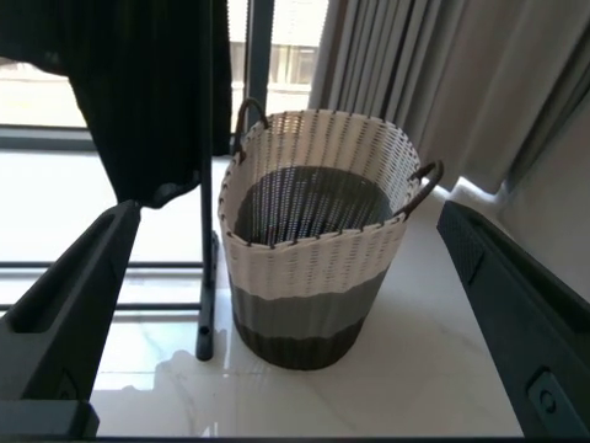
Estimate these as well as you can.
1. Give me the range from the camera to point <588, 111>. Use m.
1.531
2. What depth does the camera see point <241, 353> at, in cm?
105.6
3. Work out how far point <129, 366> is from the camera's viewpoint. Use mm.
977
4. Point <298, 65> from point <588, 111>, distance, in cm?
110.5
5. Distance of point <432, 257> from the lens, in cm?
148.2
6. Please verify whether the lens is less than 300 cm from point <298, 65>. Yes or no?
Yes.
